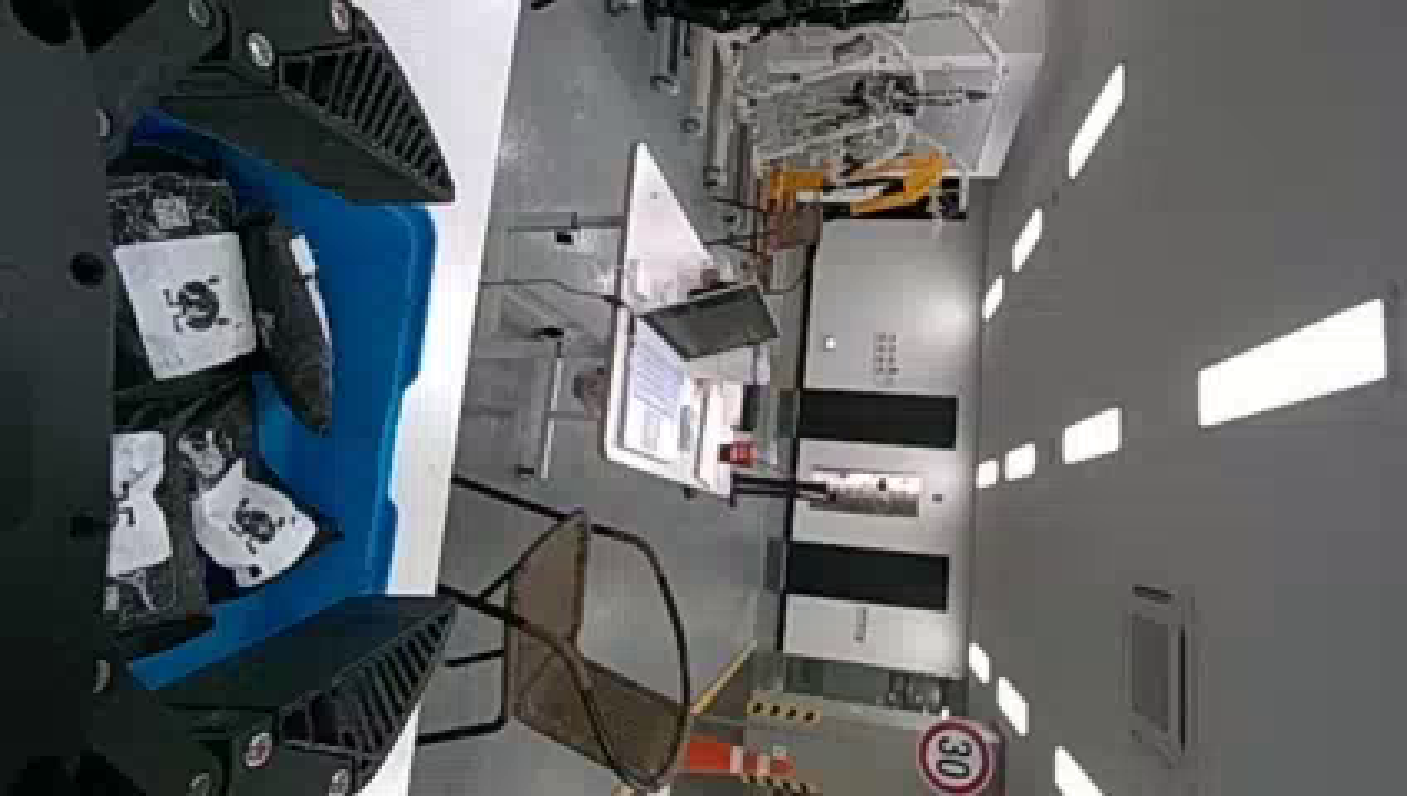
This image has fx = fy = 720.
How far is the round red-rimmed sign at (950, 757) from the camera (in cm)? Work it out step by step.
Physical size ≈ 43.6 cm
Endpoints: (920, 757), (993, 757)
Size in pixels = 993 − 920 = 73 px
Depth = focal length × physical size / size in pixels = 720 × 43.6 / 73 = 430.0 cm
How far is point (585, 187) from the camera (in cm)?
280.7
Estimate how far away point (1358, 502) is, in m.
2.407
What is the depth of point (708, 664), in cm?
590.6
